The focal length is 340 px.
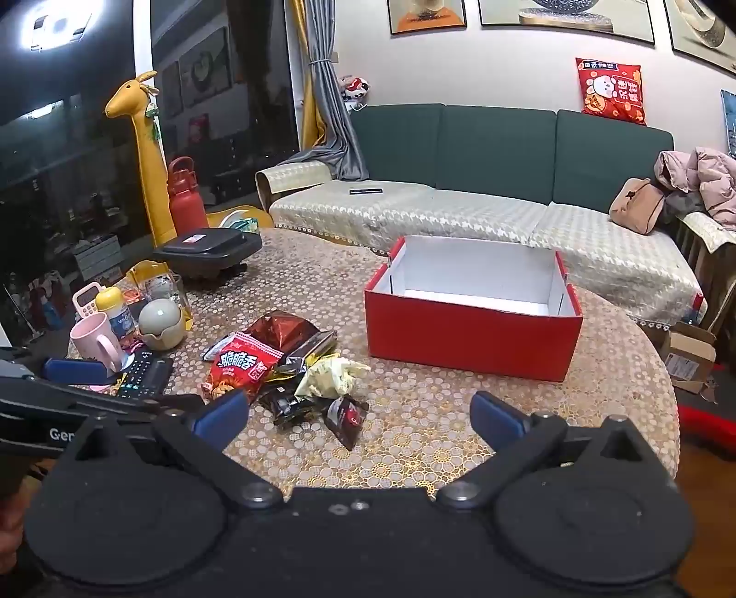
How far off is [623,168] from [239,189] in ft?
7.32

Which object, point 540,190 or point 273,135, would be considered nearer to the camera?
point 540,190

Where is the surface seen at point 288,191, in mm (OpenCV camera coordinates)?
(-403, -672, 1785)

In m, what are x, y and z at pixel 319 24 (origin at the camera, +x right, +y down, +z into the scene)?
(-0.246, -1.662, 1.441)

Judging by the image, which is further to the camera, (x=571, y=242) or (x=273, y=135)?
(x=273, y=135)

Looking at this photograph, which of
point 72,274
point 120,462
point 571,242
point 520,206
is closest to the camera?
point 120,462

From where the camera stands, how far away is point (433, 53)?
1.55 meters

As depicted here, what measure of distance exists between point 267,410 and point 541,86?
6.224 feet

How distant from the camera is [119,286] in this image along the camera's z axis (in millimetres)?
831

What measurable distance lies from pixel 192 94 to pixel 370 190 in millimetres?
1229

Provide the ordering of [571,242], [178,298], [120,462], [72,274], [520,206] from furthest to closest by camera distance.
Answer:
[72,274] → [520,206] → [571,242] → [178,298] → [120,462]

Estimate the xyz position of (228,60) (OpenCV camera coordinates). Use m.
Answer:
(-0.827, -1.568, 1.578)

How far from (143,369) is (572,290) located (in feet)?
2.15

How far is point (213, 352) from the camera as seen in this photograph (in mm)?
497

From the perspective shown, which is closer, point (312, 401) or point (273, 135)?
point (312, 401)

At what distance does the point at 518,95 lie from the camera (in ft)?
4.61

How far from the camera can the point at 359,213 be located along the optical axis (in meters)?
1.40

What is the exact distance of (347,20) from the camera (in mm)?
1690

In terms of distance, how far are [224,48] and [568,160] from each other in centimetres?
205.4

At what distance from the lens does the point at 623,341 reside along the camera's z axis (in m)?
0.45

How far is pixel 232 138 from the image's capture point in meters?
1.90

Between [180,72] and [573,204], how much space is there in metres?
2.20

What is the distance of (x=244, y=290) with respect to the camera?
71.6 centimetres
